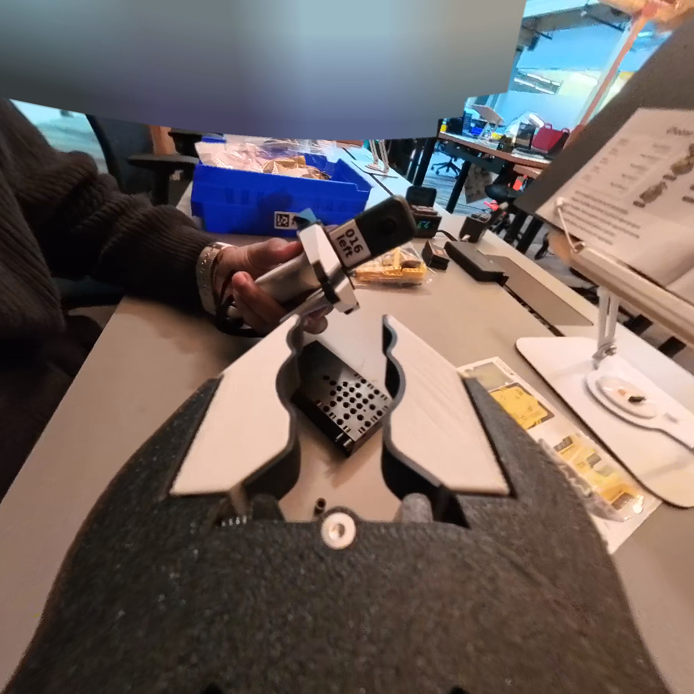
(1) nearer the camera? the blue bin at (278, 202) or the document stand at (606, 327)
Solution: The document stand
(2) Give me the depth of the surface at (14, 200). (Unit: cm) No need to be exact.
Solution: 20cm
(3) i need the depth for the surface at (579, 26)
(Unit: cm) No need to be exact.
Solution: 485cm
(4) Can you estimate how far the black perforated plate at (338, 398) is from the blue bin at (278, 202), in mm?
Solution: 376mm
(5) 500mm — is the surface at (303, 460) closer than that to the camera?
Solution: Yep
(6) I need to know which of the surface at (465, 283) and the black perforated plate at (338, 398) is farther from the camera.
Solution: The surface at (465, 283)
